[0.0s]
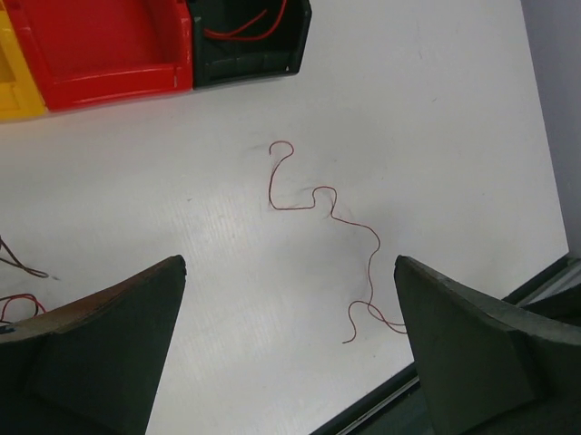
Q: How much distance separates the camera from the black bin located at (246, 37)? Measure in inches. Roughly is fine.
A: 14 in.
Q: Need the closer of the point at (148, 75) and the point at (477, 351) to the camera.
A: The point at (477, 351).
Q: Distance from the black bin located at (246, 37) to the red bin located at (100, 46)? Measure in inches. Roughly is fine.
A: 6 in.
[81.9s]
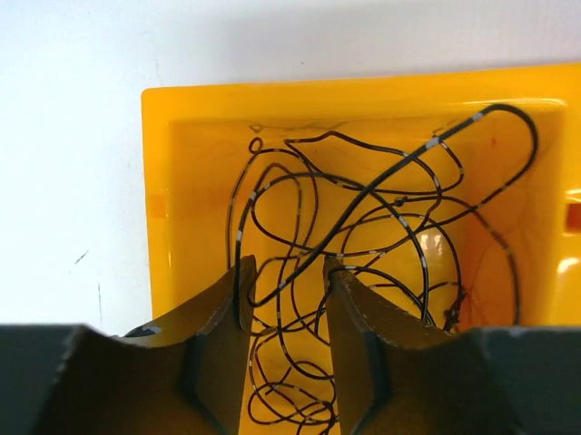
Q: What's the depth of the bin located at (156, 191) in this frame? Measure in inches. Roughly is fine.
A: 4 in.
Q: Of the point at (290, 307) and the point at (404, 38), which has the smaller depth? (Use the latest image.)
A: The point at (404, 38).
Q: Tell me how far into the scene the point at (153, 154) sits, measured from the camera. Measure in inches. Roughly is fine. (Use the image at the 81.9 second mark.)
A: 4 in.
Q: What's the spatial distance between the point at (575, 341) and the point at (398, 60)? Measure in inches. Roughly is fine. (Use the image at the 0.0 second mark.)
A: 20 in.
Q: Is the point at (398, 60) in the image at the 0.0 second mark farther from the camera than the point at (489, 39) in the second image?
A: Yes.
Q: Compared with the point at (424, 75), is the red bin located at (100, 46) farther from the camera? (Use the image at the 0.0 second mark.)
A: No.
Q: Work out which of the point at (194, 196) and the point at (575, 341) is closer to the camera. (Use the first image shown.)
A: The point at (575, 341).
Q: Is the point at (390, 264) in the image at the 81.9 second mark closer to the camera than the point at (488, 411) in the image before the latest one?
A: No.
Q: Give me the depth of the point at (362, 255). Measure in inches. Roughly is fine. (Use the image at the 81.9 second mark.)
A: 7 in.
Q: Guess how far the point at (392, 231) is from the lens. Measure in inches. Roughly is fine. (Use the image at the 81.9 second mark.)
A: 6 in.
